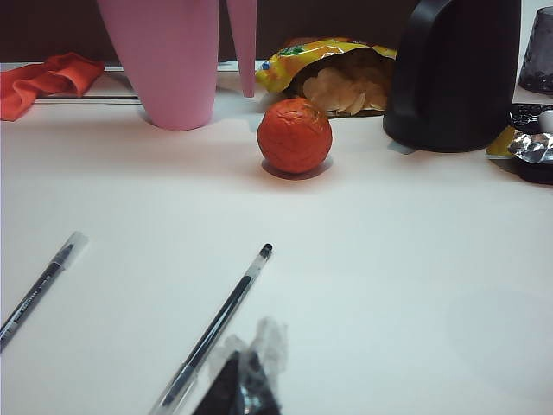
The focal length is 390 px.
forward gap from the jaw tips along the gripper's pointing direction to the pen at (62, 259): 0.176 m
sideways offset of the pen at (62, 259) from fingertips: 0.166 m to the left
